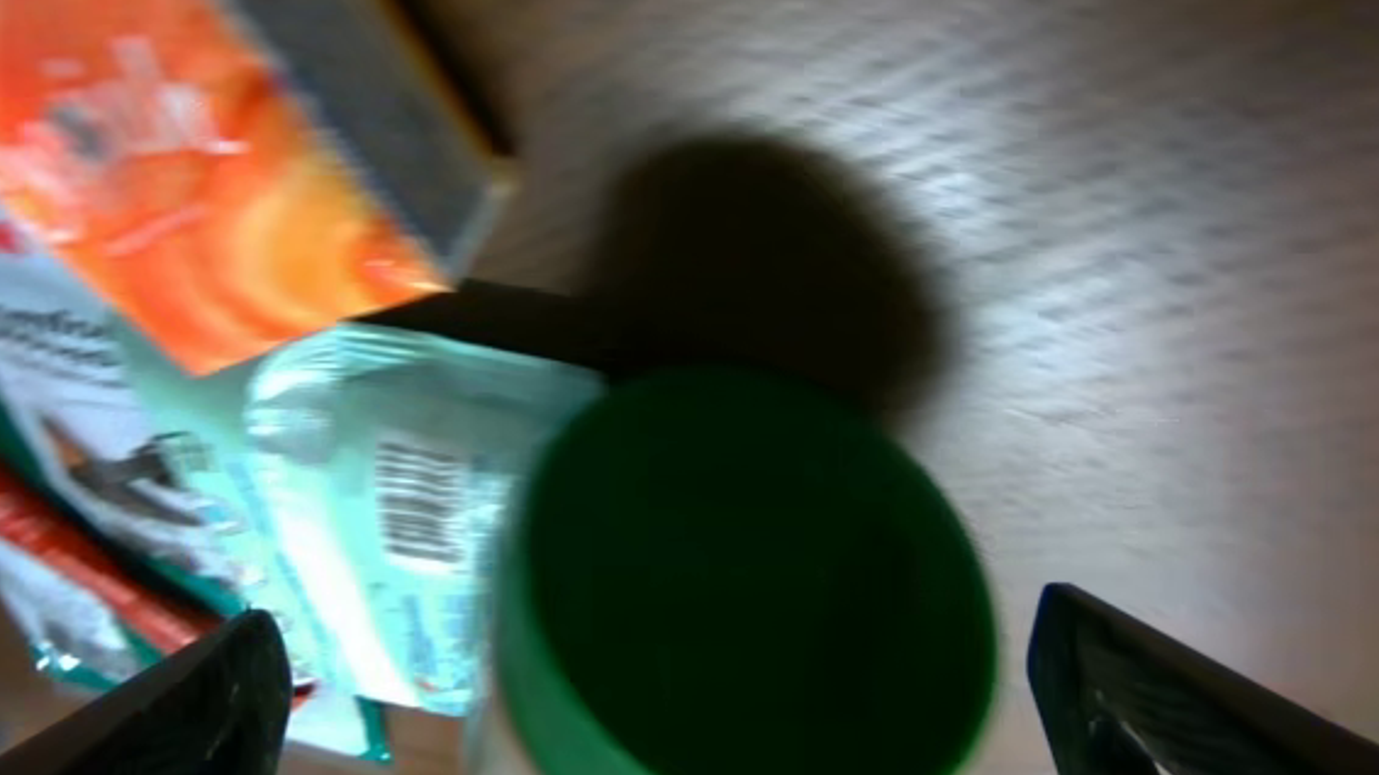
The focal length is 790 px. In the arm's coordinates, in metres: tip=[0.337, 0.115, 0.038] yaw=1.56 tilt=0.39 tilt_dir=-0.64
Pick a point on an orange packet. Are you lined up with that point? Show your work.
Orange packet: at (71, 67)
Where the gripper would land: (639, 666)
Gap right in the image ≈ -0.063 m
Gap up in the image ≈ 0.060 m
Image right, in the arm's axes = (cos(yaw), sin(yaw)) = (cos(1.56), sin(1.56)) = (0.011, 1.000)
Image up, in the arm's axes = (-sin(yaw), cos(yaw)) = (-1.000, 0.011)
Move = gap right · image right + gap up · image up = -0.063 · (0.011, 1.000) + 0.060 · (-1.000, 0.011) = (-0.061, -0.062) m
Target = tip + move = (0.337, 0.115) + (-0.061, -0.062) = (0.276, 0.053) m
Distance to move = √((-0.061)² + (-0.062)²) = 0.087 m
Lined up (within 0.02 m)? 0.087 ≥ 0.02, so no
